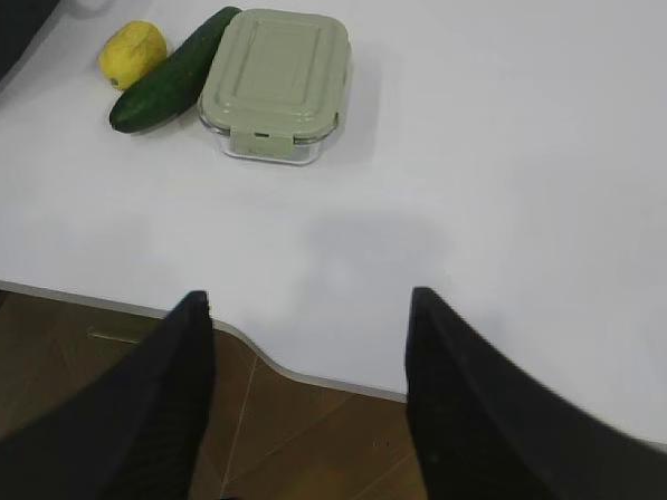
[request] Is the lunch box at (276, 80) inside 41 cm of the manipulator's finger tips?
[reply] Yes.
